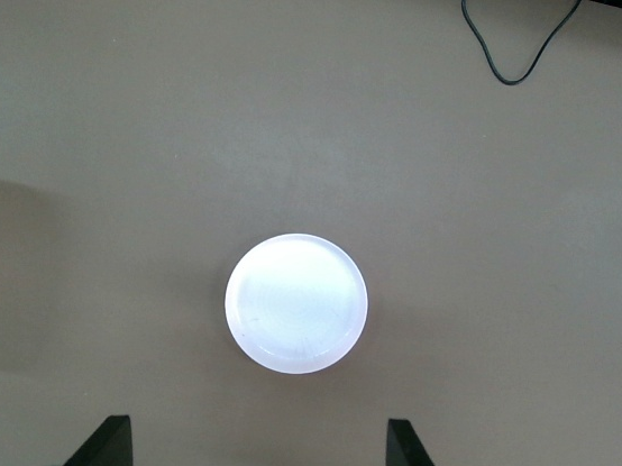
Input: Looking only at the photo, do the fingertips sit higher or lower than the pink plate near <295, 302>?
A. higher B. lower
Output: B
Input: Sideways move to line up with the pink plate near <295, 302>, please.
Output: 1.9 cm to the right
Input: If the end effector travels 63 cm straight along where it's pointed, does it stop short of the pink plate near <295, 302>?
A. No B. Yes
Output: A
